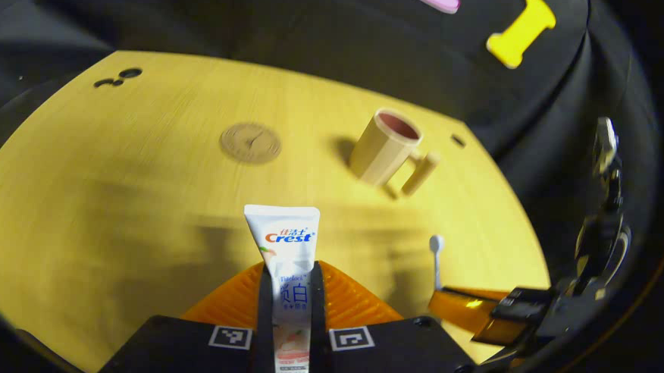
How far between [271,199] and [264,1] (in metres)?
0.426

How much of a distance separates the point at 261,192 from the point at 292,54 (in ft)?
1.303

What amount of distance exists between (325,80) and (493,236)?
0.572 m

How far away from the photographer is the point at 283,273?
12.8cm

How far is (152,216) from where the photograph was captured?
0.678ft

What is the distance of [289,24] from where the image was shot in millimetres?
391

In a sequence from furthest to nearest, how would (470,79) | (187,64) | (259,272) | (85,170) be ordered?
(470,79) > (187,64) > (85,170) > (259,272)

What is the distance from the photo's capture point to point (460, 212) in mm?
423

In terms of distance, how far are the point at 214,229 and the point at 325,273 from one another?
15.5 centimetres

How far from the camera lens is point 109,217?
177mm

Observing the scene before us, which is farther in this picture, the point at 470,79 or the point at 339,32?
the point at 470,79

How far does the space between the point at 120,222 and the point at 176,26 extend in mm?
480

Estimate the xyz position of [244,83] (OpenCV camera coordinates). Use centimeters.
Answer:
(-17.7, -24.2, 43.4)

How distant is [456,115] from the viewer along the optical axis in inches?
27.34

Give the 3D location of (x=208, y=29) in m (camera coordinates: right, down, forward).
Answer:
(-0.254, -0.381, 0.367)

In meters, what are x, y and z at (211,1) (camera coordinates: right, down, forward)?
(-0.223, -0.410, 0.297)

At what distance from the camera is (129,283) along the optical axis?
0.153 metres

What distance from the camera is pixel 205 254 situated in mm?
213

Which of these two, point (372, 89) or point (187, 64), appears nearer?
point (187, 64)

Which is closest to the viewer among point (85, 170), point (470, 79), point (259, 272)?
point (259, 272)

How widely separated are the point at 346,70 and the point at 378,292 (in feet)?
1.737

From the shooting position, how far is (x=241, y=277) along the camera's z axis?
12.1cm
